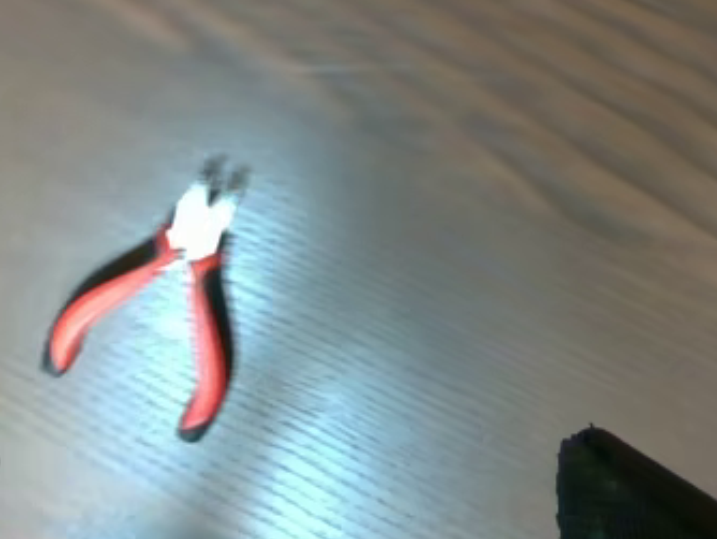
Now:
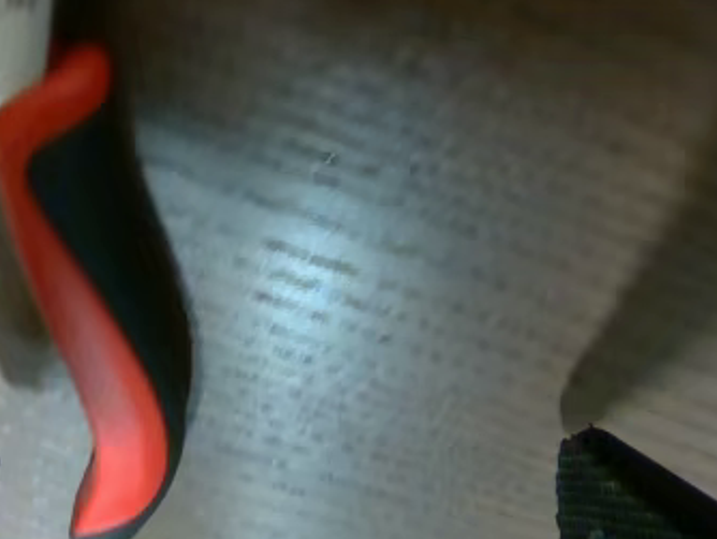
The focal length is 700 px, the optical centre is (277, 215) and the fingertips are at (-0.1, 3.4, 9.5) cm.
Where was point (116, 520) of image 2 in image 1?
[197, 422]
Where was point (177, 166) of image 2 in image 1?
[239, 284]
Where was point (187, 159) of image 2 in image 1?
[243, 282]
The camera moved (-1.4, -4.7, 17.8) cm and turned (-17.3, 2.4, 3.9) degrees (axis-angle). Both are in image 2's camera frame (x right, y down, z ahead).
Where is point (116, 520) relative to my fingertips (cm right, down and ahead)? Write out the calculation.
Match in image 1: (197, 422)
Lens distortion: small
Without the rotation = (197, 422) rotated by (17.3, -2.4, -3.9) degrees = (178, 211)
Parallax in y = 211 − 520 = -309 px
Pixels from centre = 211 − 215 = -4 px
Depth = (focal length × move down − pixels from centre × move ahead) / parallax = (700 × (-4.7) − (-4) × 17.8) / (-309) = (-3290 − (-71.2)) / (-309) = -3218.8 / (-309) = 10.4 cm
Right of the camera = (x − centre x) × depth / focal length = (116 − 277) × 10.4 / 700 = -2.4 cm
Down from the camera = (y − centre y) × depth / focal length = (520 − 215) × 10.4 / 700 = 4.5 cm
From the fingertips = (right, down, depth) − fingertips = (-2.4, 4.5, 10.4) − (-0.1, 3.4, 9.5) = (-2.3, 1.1, 0.9) cm
Between the fingers? maybe
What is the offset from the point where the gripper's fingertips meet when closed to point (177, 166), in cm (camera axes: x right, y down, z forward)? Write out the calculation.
Match in image 1: (239, 284)
Lens distortion: small
Without the rotation = (239, 284) rotated by (17.3, -2.4, -3.9) degrees = (206, 74)
Parallax in y = 74 − 166 = -92 px
Pixels from centre = 74 − 215 = -141 px
Depth = (focal length × move down − pixels from centre × move ahead) / parallax = (700 × (-4.7) − (-141) × 17.8) / (-92) = (-3290 − (-2509.8)) / (-92) = -780.2 / (-92) = 8.5 cm
Right of the camera = (x − centre x) × depth / focal length = (177 − 277) × 8.5 / 700 = -1.2 cm
Down from the camera = (y − centre y) × depth / focal length = (166 − 215) × 8.5 / 700 = -0.6 cm
From the fingertips = (right, down, depth) − fingertips = (-1.2, -0.6, 8.5) − (-0.1, 3.4, 9.5) = (-1.1, -4.0, -1.0) cm
Between the fingers? no
